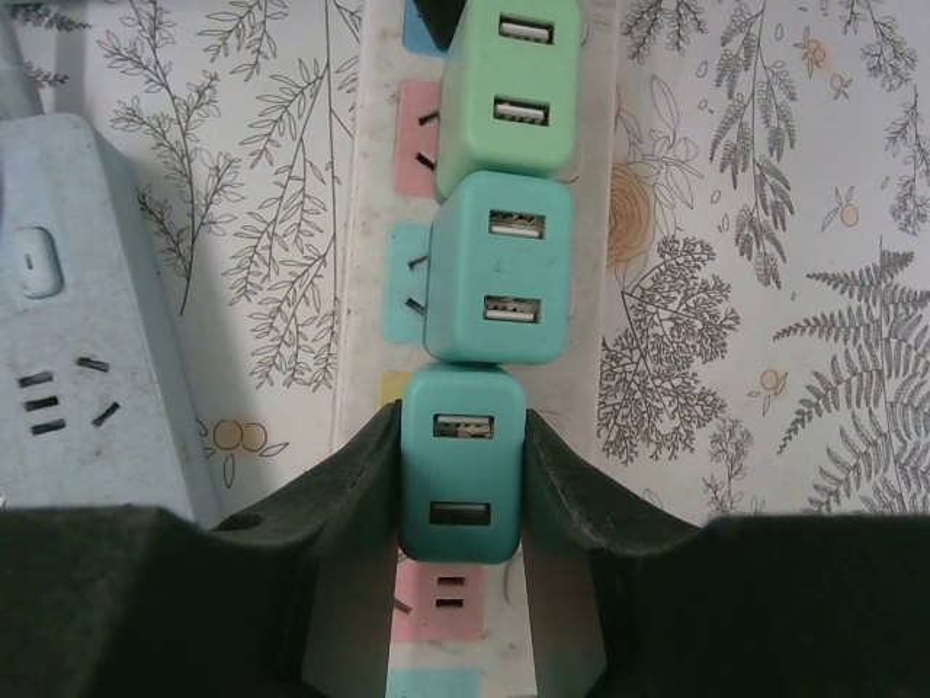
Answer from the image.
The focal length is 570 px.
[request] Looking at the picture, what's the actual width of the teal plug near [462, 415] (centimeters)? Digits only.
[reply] 2.5
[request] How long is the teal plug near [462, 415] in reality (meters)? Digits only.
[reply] 0.041
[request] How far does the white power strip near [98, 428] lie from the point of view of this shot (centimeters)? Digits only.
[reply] 14.9
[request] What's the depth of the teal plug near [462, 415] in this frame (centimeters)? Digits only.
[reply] 12.0
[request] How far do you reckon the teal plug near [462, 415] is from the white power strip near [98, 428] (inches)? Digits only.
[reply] 4.0
